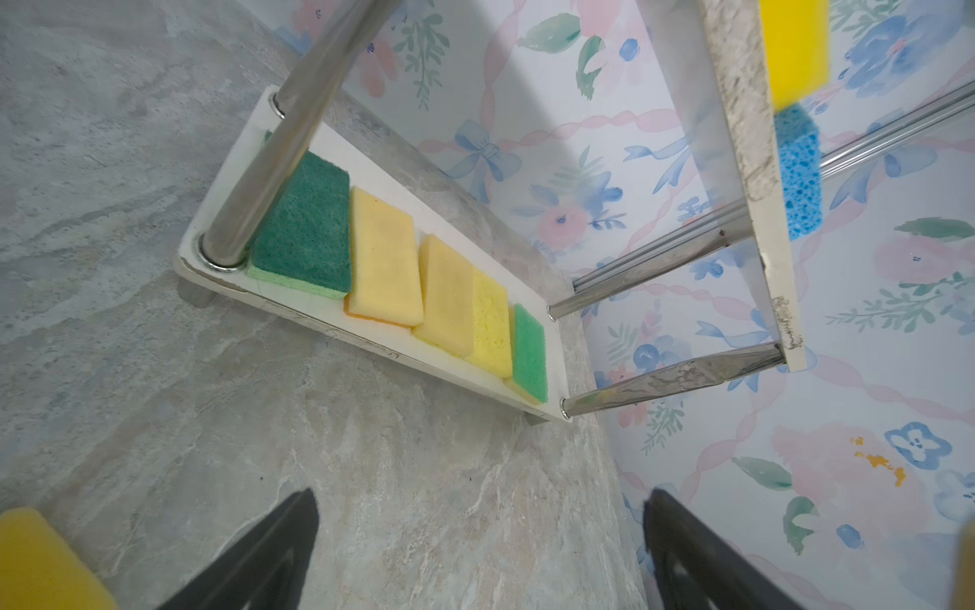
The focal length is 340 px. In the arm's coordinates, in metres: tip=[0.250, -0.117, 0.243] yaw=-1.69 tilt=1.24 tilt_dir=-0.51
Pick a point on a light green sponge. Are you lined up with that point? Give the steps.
Light green sponge: pixel (529, 379)
Going straight down, the gripper lands at: (209, 546)
Error right in the image: about 0.265 m
Error up in the image: about 0.169 m
Image right, in the arm's axes = (cos(yaw), sin(yaw)) = (cos(-1.69), sin(-1.69)) = (-0.119, -0.993)
Image up, in the arm's axes = (-sin(yaw), cos(yaw)) = (0.993, -0.119)
Move = error right * image right + error up * image up = 0.265 * (-0.119, -0.993) + 0.169 * (0.993, -0.119) = (0.136, -0.283) m
Target = tip + move = (0.250, -0.117) + (0.136, -0.283) = (0.386, -0.400) m
Distance to move = sqrt(0.136^2 + (-0.283)^2) = 0.314 m
Lined up (within 0.02 m)? 0.314 >= 0.02, so no
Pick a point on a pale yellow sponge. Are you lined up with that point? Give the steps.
Pale yellow sponge: pixel (384, 297)
Going straight down, the gripper lands at: (209, 546)
Error right in the image: about 0.044 m
Error up in the image: about 0.168 m
Image right, in the arm's axes = (cos(yaw), sin(yaw)) = (cos(-1.69), sin(-1.69)) = (-0.119, -0.993)
Image up, in the arm's axes = (-sin(yaw), cos(yaw)) = (0.993, -0.119)
Move = error right * image right + error up * image up = 0.044 * (-0.119, -0.993) + 0.168 * (0.993, -0.119) = (0.162, -0.064) m
Target = tip + move = (0.250, -0.117) + (0.162, -0.064) = (0.412, -0.181) m
Distance to move = sqrt(0.162^2 + (-0.064)^2) = 0.174 m
Lined up (within 0.02 m)? 0.174 >= 0.02, so no
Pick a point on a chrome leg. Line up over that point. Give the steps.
Chrome leg: pixel (706, 371)
Going straight down, the gripper lands at: (209, 546)
Error right in the image: about 0.394 m
Error up in the image: about 0.168 m
Image right, in the arm's axes = (cos(yaw), sin(yaw)) = (cos(-1.69), sin(-1.69)) = (-0.119, -0.993)
Image up, in the arm's axes = (-sin(yaw), cos(yaw)) = (0.993, -0.119)
Move = error right * image right + error up * image up = 0.394 * (-0.119, -0.993) + 0.168 * (0.993, -0.119) = (0.120, -0.411) m
Target = tip + move = (0.250, -0.117) + (0.120, -0.411) = (0.370, -0.528) m
Distance to move = sqrt(0.120^2 + (-0.411)^2) = 0.428 m
Lined up already (within 0.02 m)? 0.428 >= 0.02, so no
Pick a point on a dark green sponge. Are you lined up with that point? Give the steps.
Dark green sponge: pixel (299, 248)
Going straight down, the gripper lands at: (209, 546)
Error right in the image: about -0.030 m (measured parallel to the ground, though from here the point appears right of the landing spot)
Error up in the image: about 0.170 m
Image right, in the arm's axes = (cos(yaw), sin(yaw)) = (cos(-1.69), sin(-1.69)) = (-0.119, -0.993)
Image up, in the arm's axes = (-sin(yaw), cos(yaw)) = (0.993, -0.119)
Move = error right * image right + error up * image up = -0.030 * (-0.119, -0.993) + 0.170 * (0.993, -0.119) = (0.172, 0.010) m
Target = tip + move = (0.250, -0.117) + (0.172, 0.010) = (0.422, -0.107) m
Distance to move = sqrt(0.172^2 + 0.010^2) = 0.172 m
Lined up (within 0.02 m)? 0.172 >= 0.02, so no
